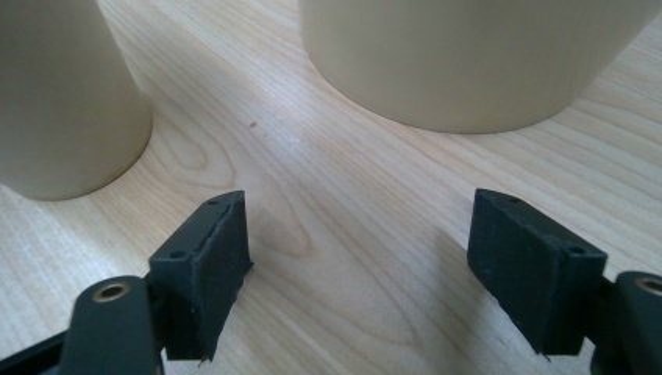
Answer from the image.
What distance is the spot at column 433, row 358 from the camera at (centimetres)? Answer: 9.1
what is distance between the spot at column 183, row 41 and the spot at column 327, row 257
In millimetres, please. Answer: 122
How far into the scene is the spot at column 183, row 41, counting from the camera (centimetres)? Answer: 15.6
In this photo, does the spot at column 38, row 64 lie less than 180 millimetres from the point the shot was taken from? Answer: yes
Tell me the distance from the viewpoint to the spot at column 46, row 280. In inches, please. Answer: 4.0
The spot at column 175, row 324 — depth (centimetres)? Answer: 6.1
